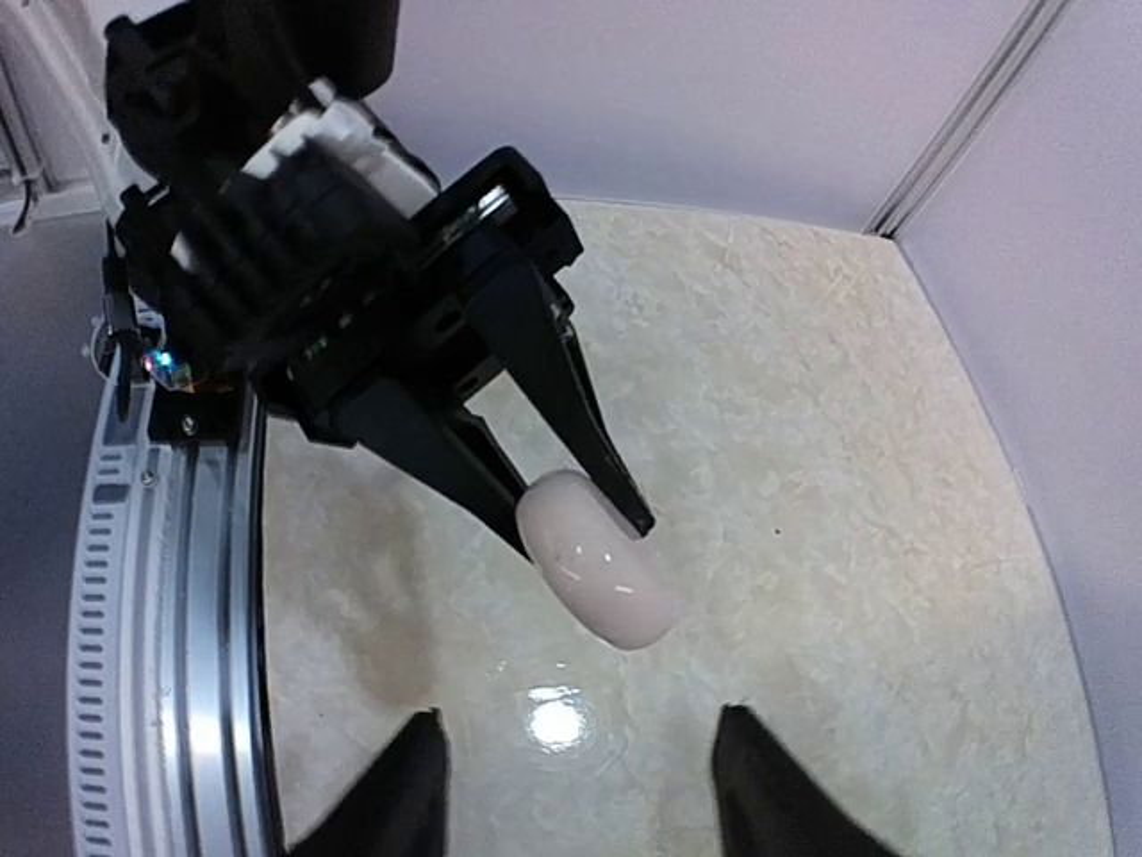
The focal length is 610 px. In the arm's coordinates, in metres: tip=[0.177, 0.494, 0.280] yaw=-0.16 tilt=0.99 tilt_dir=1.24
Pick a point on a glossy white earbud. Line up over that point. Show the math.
Glossy white earbud: at (589, 552)
Spot straight below the gripper: (468, 750)
Gap right in the image ≈ 0.007 m
Gap up in the image ≈ 0.042 m
Image right, in the arm's axes = (cos(yaw), sin(yaw)) = (cos(-0.16), sin(-0.16)) = (0.987, -0.159)
Image up, in the arm's axes = (-sin(yaw), cos(yaw)) = (0.159, 0.987)
Move = gap right · image right + gap up · image up = 0.007 · (0.987, -0.159) + 0.042 · (0.159, 0.987) = (0.014, 0.040) m
Goal = tip + move = (0.177, 0.494) + (0.014, 0.040) = (0.191, 0.534) m
Distance to move = √(0.014² + 0.040²) = 0.042 m
Lined up before moving (within 0.02 m)? 0.042 ≥ 0.02, so no
